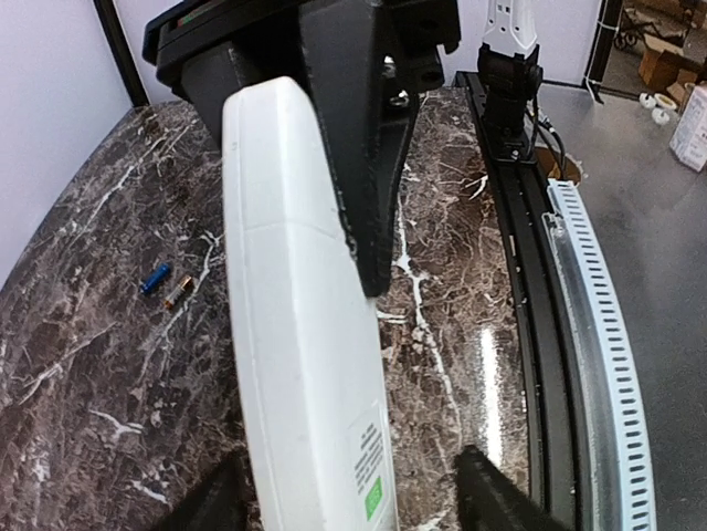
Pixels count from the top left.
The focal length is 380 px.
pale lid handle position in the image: Not visible
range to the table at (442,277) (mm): 376
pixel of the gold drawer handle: Gold drawer handle not visible
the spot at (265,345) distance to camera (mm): 67
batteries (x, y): (156,277)
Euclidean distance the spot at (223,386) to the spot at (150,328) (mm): 115
